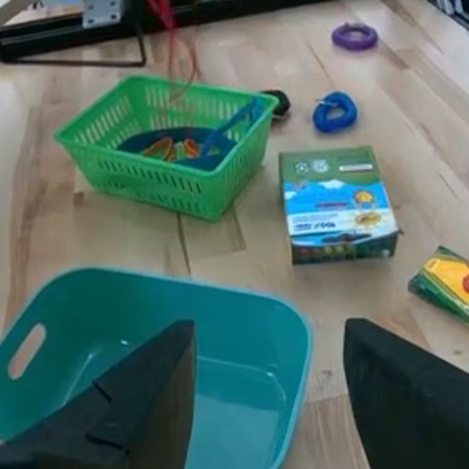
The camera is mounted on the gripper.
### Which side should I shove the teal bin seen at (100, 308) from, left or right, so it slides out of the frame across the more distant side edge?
left

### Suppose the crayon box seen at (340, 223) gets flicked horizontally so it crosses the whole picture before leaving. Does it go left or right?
left

